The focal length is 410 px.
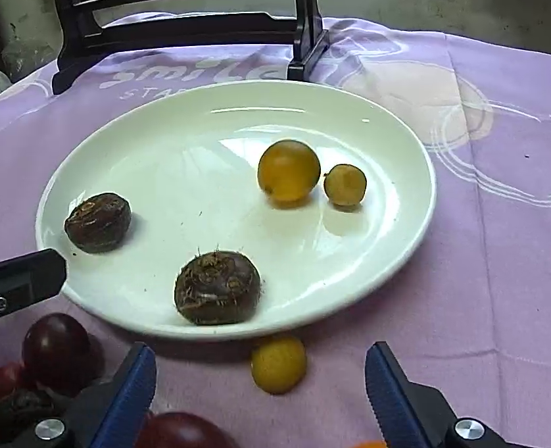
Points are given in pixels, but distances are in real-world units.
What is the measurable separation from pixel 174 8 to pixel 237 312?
115.7 centimetres

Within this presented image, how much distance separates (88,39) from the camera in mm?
509

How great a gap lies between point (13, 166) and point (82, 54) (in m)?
0.265

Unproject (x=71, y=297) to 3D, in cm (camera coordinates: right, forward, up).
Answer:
(-9.8, 17.6, -3.4)

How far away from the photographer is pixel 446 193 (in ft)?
0.864

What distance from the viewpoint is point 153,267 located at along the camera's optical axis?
0.742 ft

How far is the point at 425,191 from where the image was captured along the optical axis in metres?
0.223

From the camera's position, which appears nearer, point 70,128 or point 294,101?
point 294,101

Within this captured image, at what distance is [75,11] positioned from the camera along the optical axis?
1.556ft

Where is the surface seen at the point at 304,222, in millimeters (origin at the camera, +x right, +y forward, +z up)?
(18, 247, 1)

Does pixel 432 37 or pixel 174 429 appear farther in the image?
pixel 432 37

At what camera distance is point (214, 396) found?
0.174 meters

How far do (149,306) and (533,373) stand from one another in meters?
0.201

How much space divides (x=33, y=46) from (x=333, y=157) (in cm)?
152.9

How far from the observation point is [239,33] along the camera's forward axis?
0.450 metres

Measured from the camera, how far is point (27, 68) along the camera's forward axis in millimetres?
1254

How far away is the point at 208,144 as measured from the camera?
31.9cm

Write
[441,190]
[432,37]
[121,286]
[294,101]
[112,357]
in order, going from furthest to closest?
[432,37]
[294,101]
[441,190]
[121,286]
[112,357]

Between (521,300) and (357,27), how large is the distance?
0.448m

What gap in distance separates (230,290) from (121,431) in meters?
0.102

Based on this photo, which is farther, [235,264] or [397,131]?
[397,131]

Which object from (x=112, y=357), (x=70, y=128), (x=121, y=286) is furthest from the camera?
(x=70, y=128)

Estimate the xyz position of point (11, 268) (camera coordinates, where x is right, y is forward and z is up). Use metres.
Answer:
(-0.090, 0.117, -0.014)
